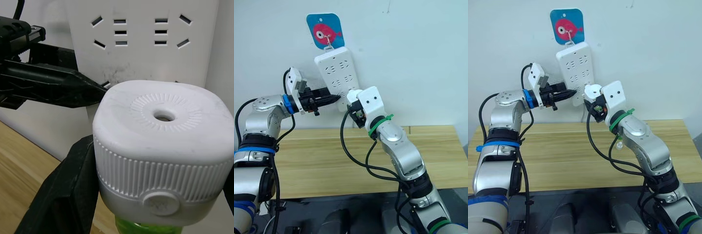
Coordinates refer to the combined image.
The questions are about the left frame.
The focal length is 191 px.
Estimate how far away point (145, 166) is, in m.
0.061
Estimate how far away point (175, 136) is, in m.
0.065
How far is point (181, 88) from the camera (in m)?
0.095
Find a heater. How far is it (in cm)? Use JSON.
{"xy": [166, 147], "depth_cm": 6.1}
